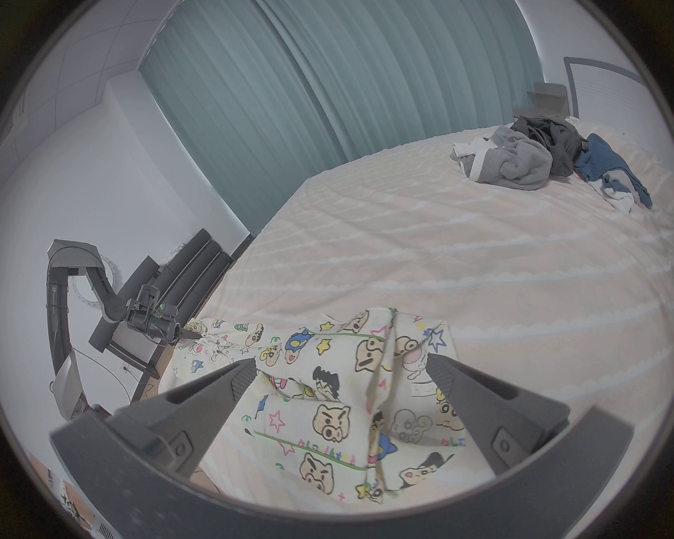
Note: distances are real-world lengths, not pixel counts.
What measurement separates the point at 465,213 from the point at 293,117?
5.069 ft

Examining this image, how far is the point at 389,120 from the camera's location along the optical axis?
3.443 ft

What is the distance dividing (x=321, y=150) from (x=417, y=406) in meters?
1.671

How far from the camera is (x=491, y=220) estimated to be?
26.5 cm

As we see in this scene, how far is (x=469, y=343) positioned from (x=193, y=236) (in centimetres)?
238.6

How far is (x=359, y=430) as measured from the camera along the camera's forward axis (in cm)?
12.7

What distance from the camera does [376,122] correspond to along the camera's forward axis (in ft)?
3.556

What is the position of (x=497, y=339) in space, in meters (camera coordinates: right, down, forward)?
(0.182, 0.080, 0.155)

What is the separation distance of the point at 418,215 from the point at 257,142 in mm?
1773

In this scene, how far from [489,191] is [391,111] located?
3.809ft

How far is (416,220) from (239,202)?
230.7 cm

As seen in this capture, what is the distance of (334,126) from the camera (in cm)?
115.1

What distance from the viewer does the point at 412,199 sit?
426mm

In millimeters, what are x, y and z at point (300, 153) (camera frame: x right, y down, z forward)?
(-325, -1024, 1422)

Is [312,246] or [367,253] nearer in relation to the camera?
[367,253]

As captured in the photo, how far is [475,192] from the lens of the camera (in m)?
0.328

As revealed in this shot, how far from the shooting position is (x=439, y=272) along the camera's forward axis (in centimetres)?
25.7

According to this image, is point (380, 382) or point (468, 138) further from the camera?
point (468, 138)

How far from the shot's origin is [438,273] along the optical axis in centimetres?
25.5

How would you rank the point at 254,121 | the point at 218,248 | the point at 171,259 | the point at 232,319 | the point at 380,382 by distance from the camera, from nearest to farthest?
the point at 380,382 → the point at 232,319 → the point at 254,121 → the point at 171,259 → the point at 218,248

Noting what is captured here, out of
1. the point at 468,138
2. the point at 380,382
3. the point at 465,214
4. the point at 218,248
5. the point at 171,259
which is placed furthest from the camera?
the point at 218,248

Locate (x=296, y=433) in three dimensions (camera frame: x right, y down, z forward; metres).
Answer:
(-0.042, 0.167, 0.143)

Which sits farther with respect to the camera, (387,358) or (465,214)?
(465,214)
